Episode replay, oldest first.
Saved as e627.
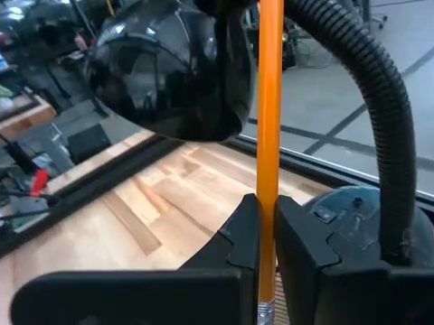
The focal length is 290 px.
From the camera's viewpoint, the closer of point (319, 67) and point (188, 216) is point (188, 216).
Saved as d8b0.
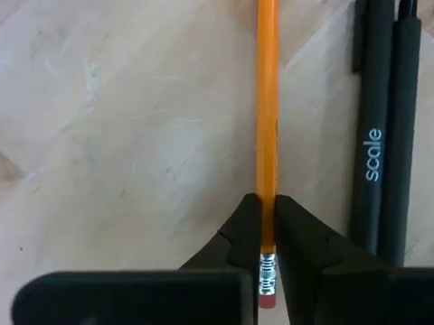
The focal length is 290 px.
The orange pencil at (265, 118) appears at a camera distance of 8.8 cm.
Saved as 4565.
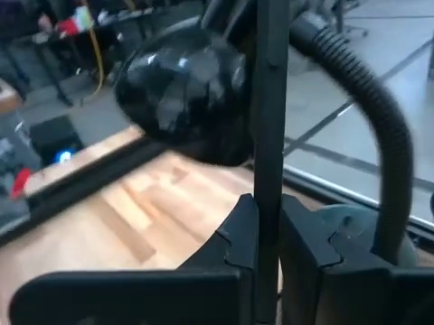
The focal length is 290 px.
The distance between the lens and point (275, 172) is 9.8 cm.
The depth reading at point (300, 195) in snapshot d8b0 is 9.1 cm.
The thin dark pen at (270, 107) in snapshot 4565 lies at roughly 9.5 cm from the camera.
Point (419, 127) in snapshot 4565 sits 178.5 cm from the camera.
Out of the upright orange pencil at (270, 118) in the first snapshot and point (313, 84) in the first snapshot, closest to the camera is the upright orange pencil at (270, 118) in the first snapshot.
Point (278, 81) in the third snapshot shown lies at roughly 9.4 cm from the camera.
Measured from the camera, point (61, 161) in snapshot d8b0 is 9.4 cm away.
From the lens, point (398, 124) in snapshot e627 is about 14.9 cm away.
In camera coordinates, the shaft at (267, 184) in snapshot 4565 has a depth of 9.8 cm.
